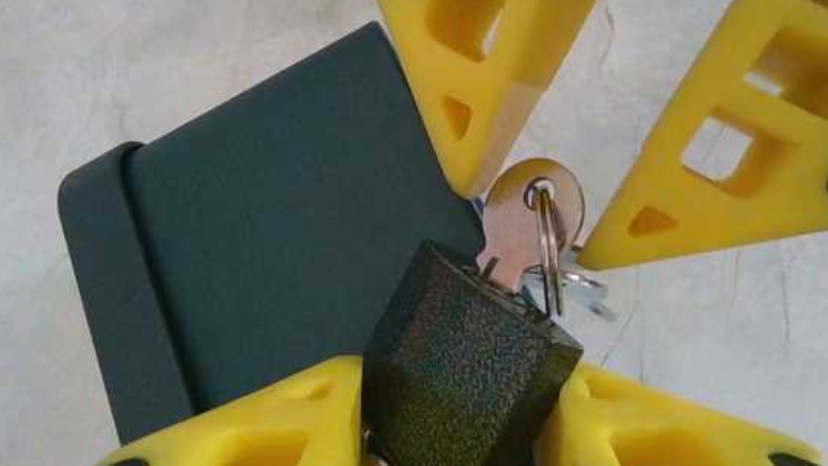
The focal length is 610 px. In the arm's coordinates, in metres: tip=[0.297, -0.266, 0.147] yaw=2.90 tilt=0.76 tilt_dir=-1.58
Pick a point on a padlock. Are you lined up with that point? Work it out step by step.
Padlock: at (463, 386)
Spot straight below the gripper: (457, 395)
Offset right in the image ≈ 0.004 m
Offset up in the image ≈ 0.003 m
Image right, in the arm's axes = (cos(yaw), sin(yaw)) = (cos(2.90), sin(2.90)) = (-0.971, 0.239)
Image up, in the arm's axes = (-sin(yaw), cos(yaw)) = (-0.239, -0.971)
Move = offset right * image right + offset up * image up = 0.004 * (-0.971, 0.239) + 0.003 * (-0.239, -0.971) = (-0.005, -0.002) m
Goal = tip + move = (0.297, -0.266) + (-0.005, -0.002) = (0.292, -0.268) m
Distance to move = sqrt((-0.005)^2 + (-0.002)^2) = 0.005 m
Lined up (within 0.02 m)? 0.005 < 0.02, so yes
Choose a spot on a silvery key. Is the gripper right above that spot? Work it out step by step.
Silvery key: at (530, 216)
Spot straight below the gripper: (457, 395)
Offset right in the image ≈ 0.013 m
Offset up in the image ≈ 0.026 m
Image right, in the arm's axes = (cos(yaw), sin(yaw)) = (cos(2.90), sin(2.90)) = (-0.971, 0.239)
Image up, in the arm's axes = (-sin(yaw), cos(yaw)) = (-0.239, -0.971)
Move = offset right * image right + offset up * image up = 0.013 * (-0.971, 0.239) + 0.026 * (-0.239, -0.971) = (-0.019, -0.022) m
Goal = tip + move = (0.297, -0.266) + (-0.019, -0.022) = (0.278, -0.288) m
Distance to move = sqrt((-0.019)^2 + (-0.022)^2) = 0.029 m
Lined up (within 0.02 m)? 0.029 >= 0.02, so no
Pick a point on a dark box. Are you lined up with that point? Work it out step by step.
Dark box: at (261, 257)
Spot straight below the gripper: (457, 395)
Offset right in the image ≈ -0.037 m
Offset up in the image ≈ 0.023 m
Image right, in the arm's axes = (cos(yaw), sin(yaw)) = (cos(2.90), sin(2.90)) = (-0.971, 0.239)
Image up, in the arm's axes = (-sin(yaw), cos(yaw)) = (-0.239, -0.971)
Move = offset right * image right + offset up * image up = -0.037 * (-0.971, 0.239) + 0.023 * (-0.239, -0.971) = (0.030, -0.031) m
Goal = tip + move = (0.297, -0.266) + (0.030, -0.031) = (0.327, -0.297) m
Distance to move = sqrt(0.030^2 + (-0.031)^2) = 0.043 m
Lined up (within 0.02 m)? 0.043 >= 0.02, so no
